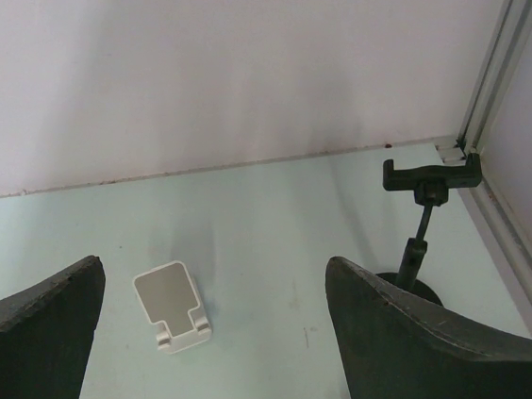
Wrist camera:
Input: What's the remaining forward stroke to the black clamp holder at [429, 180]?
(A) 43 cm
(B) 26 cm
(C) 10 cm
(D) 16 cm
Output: (D)
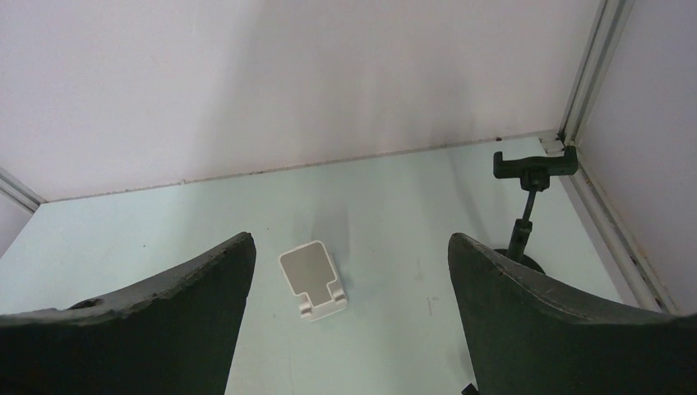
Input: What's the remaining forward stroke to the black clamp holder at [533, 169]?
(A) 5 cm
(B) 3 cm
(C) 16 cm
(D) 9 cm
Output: (C)
